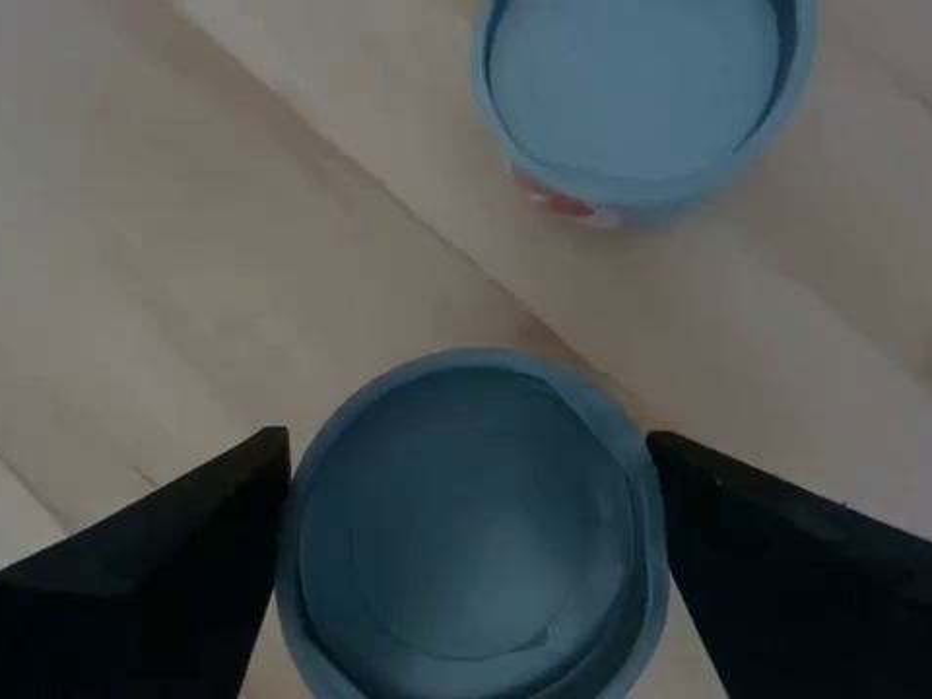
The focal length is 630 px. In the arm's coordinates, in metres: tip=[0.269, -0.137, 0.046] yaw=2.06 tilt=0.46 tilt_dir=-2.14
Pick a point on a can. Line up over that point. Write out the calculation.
Can: at (470, 529)
Spot straight below the gripper: (484, 466)
Error right in the picture ≈ -0.001 m
Error up in the picture ≈ -0.011 m
Picture right, in the arm's axes = (cos(yaw), sin(yaw)) = (cos(2.06), sin(2.06)) = (-0.470, 0.883)
Picture up, in the arm's axes = (-sin(yaw), cos(yaw)) = (-0.883, -0.470)
Move = error right × picture right + error up × picture up = -0.001 × (-0.470, 0.883) + (-0.011) × (-0.883, -0.470) = (0.010, 0.004) m
Target = tip + move = (0.269, -0.137) + (0.010, 0.004) = (0.279, -0.133) m
Distance to move = √(0.010² + 0.004²) = 0.011 m
Already lined up (within 0.02 m)? 0.011 < 0.02, so yes
